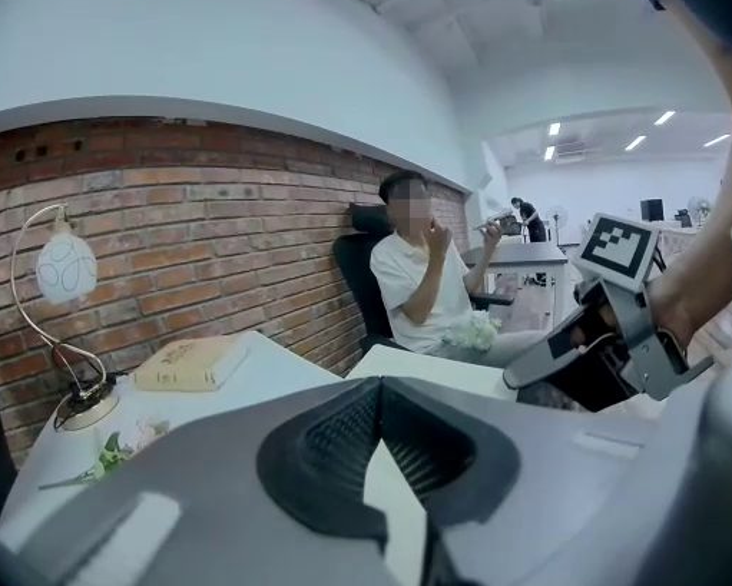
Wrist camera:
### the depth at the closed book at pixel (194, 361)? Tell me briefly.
I'd estimate 36.9 centimeters.

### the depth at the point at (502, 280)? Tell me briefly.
I'd estimate 325.3 centimeters.

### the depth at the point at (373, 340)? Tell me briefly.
I'd estimate 69.1 centimeters.

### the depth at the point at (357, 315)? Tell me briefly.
I'd estimate 105.1 centimeters.

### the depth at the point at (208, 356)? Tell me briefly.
I'd estimate 38.9 centimeters.

